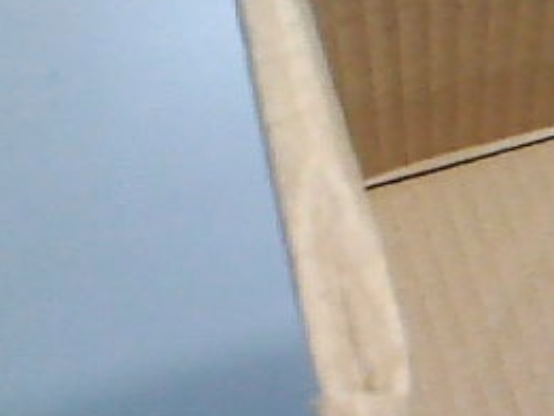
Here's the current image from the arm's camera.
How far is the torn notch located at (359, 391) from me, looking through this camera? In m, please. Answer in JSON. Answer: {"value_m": 0.093}
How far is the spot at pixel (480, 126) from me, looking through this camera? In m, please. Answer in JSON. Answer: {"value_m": 0.313}
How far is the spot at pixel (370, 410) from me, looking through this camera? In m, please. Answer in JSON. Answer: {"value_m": 0.091}
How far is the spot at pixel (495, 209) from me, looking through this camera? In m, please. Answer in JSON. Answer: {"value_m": 0.319}
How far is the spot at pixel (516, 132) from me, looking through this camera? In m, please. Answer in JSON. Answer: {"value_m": 0.318}
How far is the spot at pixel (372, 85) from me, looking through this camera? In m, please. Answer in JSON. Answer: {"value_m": 0.292}
